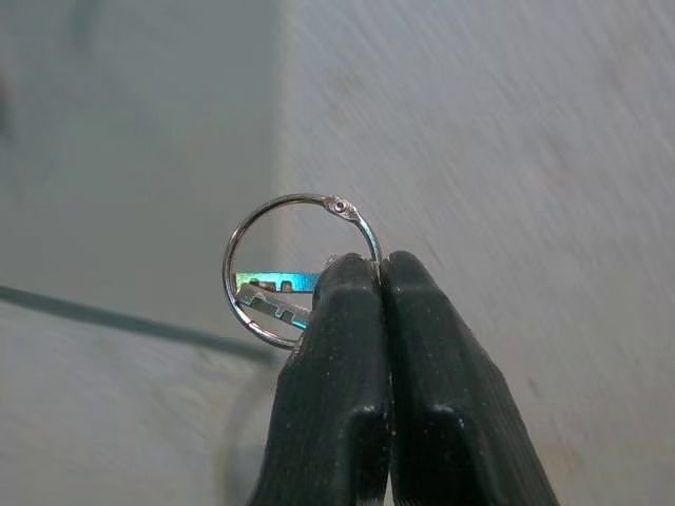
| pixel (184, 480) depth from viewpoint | 21.2 cm |
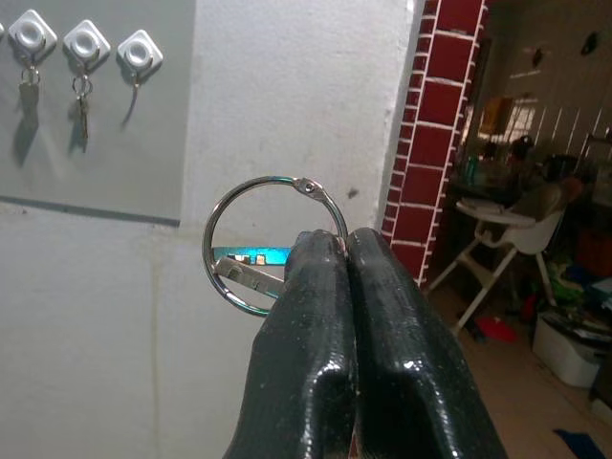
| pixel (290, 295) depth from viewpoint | 6.9 cm |
